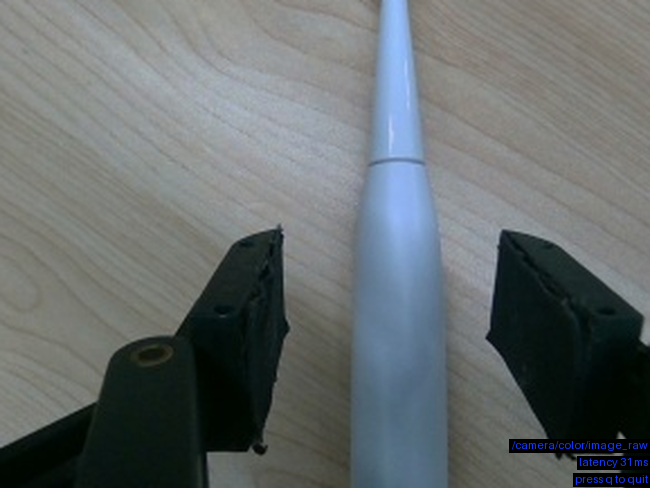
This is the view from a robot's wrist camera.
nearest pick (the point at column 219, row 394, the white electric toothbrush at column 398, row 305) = the point at column 219, row 394
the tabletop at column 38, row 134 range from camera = 6.1 in
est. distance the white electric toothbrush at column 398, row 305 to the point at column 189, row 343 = 2.1 in
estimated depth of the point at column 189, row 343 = 2.9 in
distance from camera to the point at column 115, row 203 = 5.9 in
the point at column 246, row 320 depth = 3.0 in
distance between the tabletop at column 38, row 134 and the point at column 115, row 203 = 1.3 in
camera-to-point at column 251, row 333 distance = 3.0 in
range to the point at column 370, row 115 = 5.8 in
